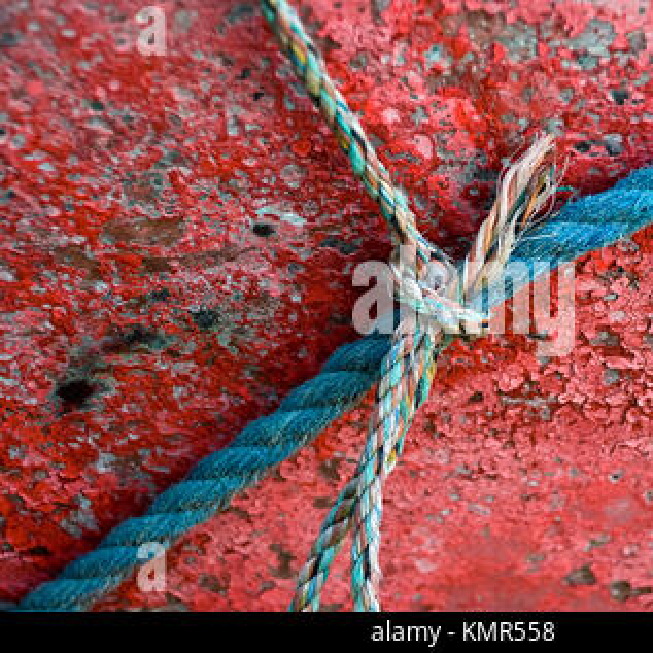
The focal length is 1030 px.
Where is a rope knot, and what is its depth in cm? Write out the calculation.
Position in the image: (485, 256)
Edges: (402, 332), (553, 141)
Size in pixels = sqrt((553 - 402)^2 + (332 - 141)^2) = 243 px
Actual size: about 8.5 cm
Depth = focal length * actual size / size in pixels = 1030 * 8.5 / 243 = 36.0 cm
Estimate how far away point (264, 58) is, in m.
0.347
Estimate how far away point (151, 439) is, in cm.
42.0
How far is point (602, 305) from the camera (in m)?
0.402
